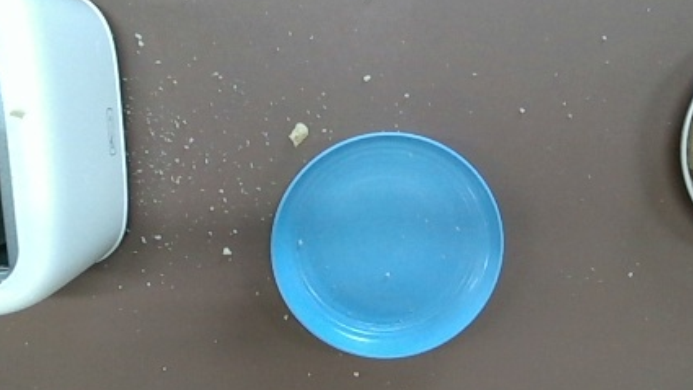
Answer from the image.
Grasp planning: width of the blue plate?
Approximately 7.8 in.

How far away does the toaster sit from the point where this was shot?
14.7 in.

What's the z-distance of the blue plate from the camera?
Depth: 21.7 in.

